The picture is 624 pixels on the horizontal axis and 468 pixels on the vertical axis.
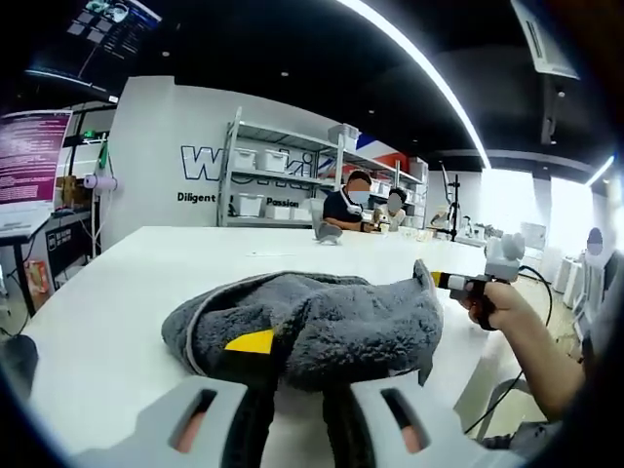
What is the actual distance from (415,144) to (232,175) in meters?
4.183

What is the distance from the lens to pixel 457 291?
25.1cm

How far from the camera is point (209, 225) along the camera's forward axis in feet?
8.443

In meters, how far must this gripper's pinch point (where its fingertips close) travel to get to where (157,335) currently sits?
0.194

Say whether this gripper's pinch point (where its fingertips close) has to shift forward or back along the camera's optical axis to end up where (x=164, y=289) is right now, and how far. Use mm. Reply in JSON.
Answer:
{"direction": "forward", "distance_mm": 169}

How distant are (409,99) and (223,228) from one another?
324.8 centimetres

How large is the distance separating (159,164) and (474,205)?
643.4 centimetres

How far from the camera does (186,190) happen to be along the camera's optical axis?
7.563 feet

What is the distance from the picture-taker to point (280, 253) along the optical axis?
64.9cm

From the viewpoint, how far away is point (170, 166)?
6.861 ft

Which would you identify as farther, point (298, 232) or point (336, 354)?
point (298, 232)

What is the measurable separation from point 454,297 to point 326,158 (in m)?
3.401

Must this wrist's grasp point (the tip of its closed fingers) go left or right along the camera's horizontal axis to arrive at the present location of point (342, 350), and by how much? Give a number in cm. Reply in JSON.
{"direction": "right", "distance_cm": 2.1}

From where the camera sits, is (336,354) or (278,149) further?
(278,149)

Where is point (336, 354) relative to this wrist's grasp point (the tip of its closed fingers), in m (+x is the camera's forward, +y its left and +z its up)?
(-0.038, -0.018, -0.007)

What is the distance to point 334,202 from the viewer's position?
1756 mm

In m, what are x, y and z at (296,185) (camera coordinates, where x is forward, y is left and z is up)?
(3.172, 0.133, 0.793)

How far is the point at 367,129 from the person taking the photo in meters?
3.625

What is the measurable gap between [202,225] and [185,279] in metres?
2.456

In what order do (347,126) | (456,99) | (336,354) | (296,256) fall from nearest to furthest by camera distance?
(336,354) < (296,256) < (456,99) < (347,126)

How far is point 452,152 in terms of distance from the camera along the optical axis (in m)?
3.989

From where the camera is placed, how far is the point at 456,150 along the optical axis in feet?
12.591

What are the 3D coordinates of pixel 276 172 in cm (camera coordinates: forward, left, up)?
(225.2, 33.0, 73.0)

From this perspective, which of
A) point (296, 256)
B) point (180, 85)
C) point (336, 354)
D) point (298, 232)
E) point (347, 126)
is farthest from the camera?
point (347, 126)

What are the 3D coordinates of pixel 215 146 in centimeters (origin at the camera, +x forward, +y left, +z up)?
(239.5, 120.2, 120.3)

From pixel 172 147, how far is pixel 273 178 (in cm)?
154.6

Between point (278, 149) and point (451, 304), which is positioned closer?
point (451, 304)
